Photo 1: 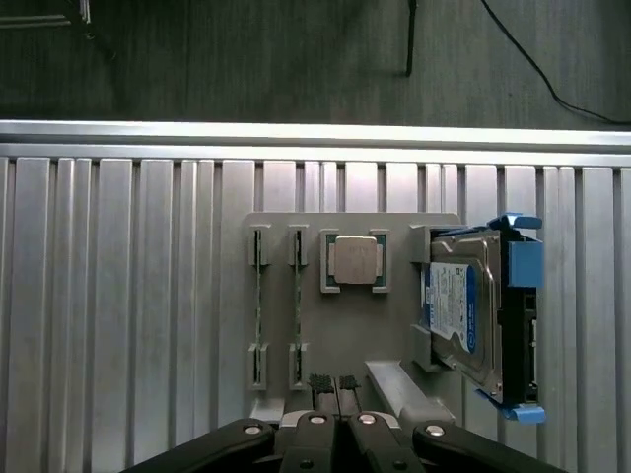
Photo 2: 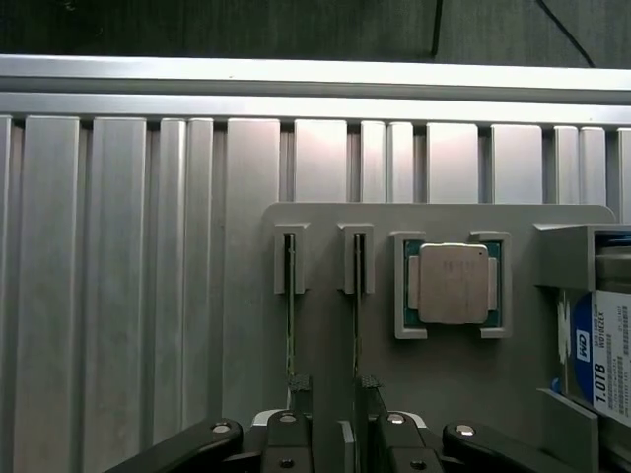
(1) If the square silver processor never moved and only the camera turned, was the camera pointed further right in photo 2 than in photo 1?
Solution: No
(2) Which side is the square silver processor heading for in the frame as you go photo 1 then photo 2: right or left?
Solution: Right
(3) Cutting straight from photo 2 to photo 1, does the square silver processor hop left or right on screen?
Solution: Left
